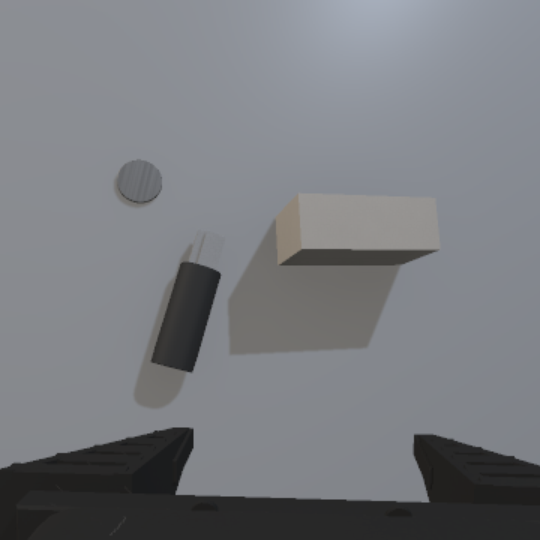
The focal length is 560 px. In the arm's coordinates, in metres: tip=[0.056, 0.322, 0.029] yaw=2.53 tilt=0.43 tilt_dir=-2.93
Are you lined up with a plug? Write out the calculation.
Plug: at (189, 305)
Where the gripper would land: (244, 417)
Gap right in the picture ≈ -0.027 m
Gap up in the picture ≈ 0.044 m
Picture right, in the arm's axes = (cos(yaw), sin(yaw)) = (cos(2.53), sin(2.53)) = (-0.819, 0.574)
Picture up, in the arm's axes = (-sin(yaw), cos(yaw)) = (-0.574, -0.819)
Move = gap right × picture right + gap up × picture up = -0.027 × (-0.819, 0.574) + 0.044 × (-0.574, -0.819) = (-0.003, -0.052) m
New position = tip + move = (0.056, 0.322) + (-0.003, -0.052) = (0.053, 0.270) m
Distance to move = √((-0.003)² + (-0.052)²) = 0.052 m
Lined up (within 0.02 m)? 0.052 ≥ 0.02, so no
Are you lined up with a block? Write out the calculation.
Block: at (356, 230)
Where the gripper would land: (244, 417)
Gap right in the picture ≈ 0.034 m
Gap up in the picture ≈ 0.075 m
Picture right, in the arm's axes = (cos(yaw), sin(yaw)) = (cos(2.53), sin(2.53)) = (-0.819, 0.574)
Picture up, in the arm's axes = (-sin(yaw), cos(yaw)) = (-0.574, -0.819)
Move = gap right × picture right + gap up × picture up = 0.034 × (-0.819, 0.574) + 0.075 × (-0.574, -0.819) = (-0.071, -0.042) m
New position = tip + move = (0.056, 0.322) + (-0.071, -0.042) = (-0.015, 0.280) m
Distance to move = √((-0.071)² + (-0.042)²) = 0.082 m
Lined up (within 0.02 m)? 0.082 ≥ 0.02, so no
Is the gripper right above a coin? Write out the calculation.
Coin: at (138, 182)
Where the gripper would land: (244, 417)
Gap right in the picture ≈ -0.051 m
Gap up in the picture ≈ 0.095 m
Picture right, in the arm's axes = (cos(yaw), sin(yaw)) = (cos(2.53), sin(2.53)) = (-0.819, 0.574)
Picture up, in the arm's axes = (-sin(yaw), cos(yaw)) = (-0.574, -0.819)
Move = gap right × picture right + gap up × picture up = -0.051 × (-0.819, 0.574) + 0.095 × (-0.574, -0.819) = (-0.013, -0.107) m
New position = tip + move = (0.056, 0.322) + (-0.013, -0.107) = (0.043, 0.215) m
Distance to move = √((-0.013)² + (-0.107)²) = 0.108 m
Lined up (within 0.02 m)? 0.108 ≥ 0.02, so no
